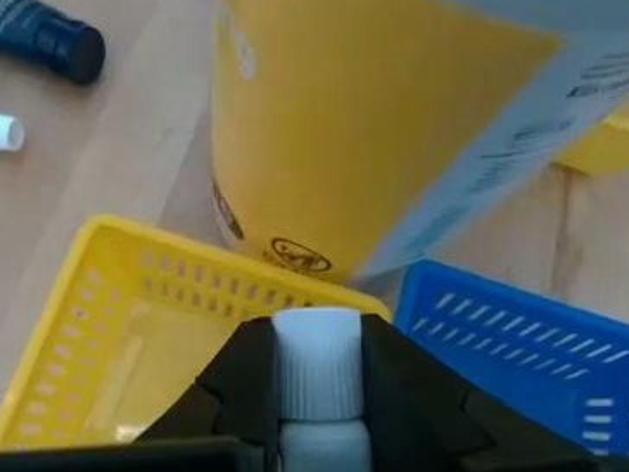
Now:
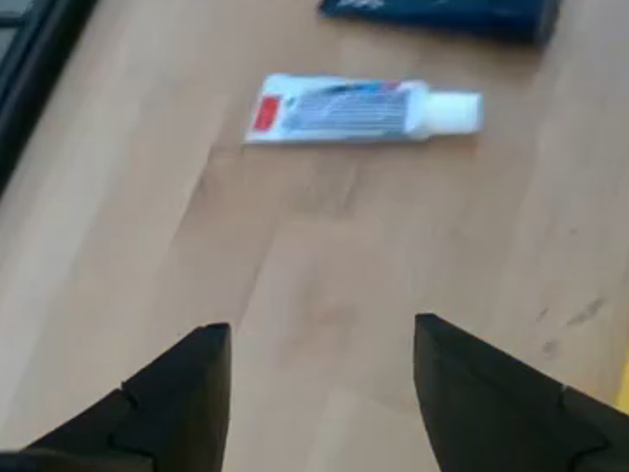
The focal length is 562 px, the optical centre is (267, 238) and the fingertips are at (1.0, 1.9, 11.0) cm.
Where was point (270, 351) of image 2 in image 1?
out of view
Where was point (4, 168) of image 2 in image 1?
out of view
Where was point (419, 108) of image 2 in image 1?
out of view
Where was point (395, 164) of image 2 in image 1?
out of view
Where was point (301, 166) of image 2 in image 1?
out of view
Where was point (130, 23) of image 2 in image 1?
out of view
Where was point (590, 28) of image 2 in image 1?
[133, 77]
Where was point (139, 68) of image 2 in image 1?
out of view
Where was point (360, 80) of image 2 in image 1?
out of view
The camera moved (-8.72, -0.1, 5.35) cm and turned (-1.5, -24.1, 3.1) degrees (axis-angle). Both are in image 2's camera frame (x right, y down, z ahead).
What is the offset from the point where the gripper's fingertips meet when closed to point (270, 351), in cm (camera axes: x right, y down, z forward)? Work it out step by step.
In image 1: out of view, so can't triangulate
Depth by eye ≈ 23.4 cm
Right of the camera = (x - centre x) * depth / focal length = (270 - 267) * 23.4 / 562 = 0.1 cm
Down from the camera = (y - centre y) * depth / focal length = (351 - 238) * 23.4 / 562 = 4.7 cm
From the fingertips = (right, down, depth) - fingertips = (0.1, 4.7, 23.4) - (1.0, 1.9, 11.0) = (-0.9, 2.8, 12.4) cm
Would closing now pinch that exact spot? no
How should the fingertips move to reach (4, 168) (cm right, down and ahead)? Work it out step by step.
In image 1: out of view, so can't triangulate
Depth by eye ≈ 30.6 cm
Right of the camera = (x - centre x) * depth / focal length = (4 - 267) * 30.6 / 562 = -14.3 cm
Down from the camera = (y - centre y) * depth / focal length = (168 - 238) * 30.6 / 562 = -3.8 cm
From the fingertips = (right, down, depth) - fingertips = (-14.3, -3.8, 30.6) - (1.0, 1.9, 11.0) = (-15.3, -5.7, 19.6) cm
Would closing now pinch that exact spot? no
